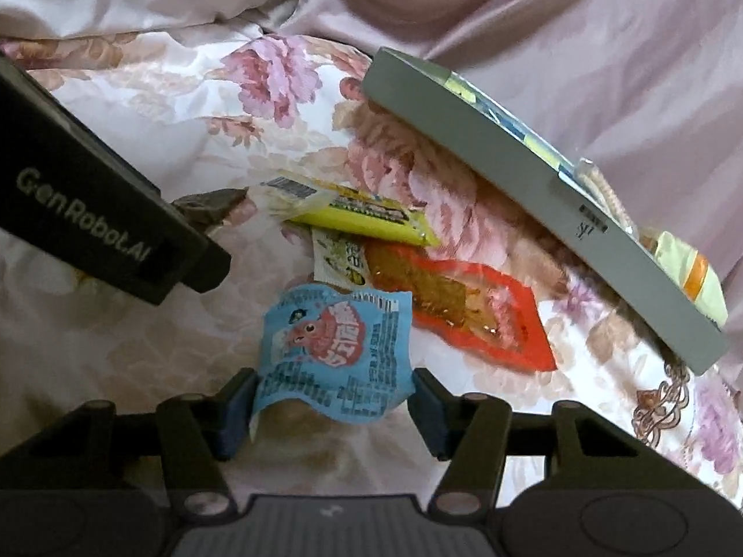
What does the light blue packet at (x=334, y=350) measure across?
a) 21 millimetres
b) 52 millimetres
c) 33 millimetres
d) 14 millimetres
=> b
Tell me the distance between the camera and the grey box at (x=420, y=92).
a) 261 millimetres
b) 517 millimetres
=> a
I'd like to know the distance between the grey box at (x=420, y=92) and the light blue packet at (x=334, y=350).
a) 199 millimetres
b) 294 millimetres
=> a
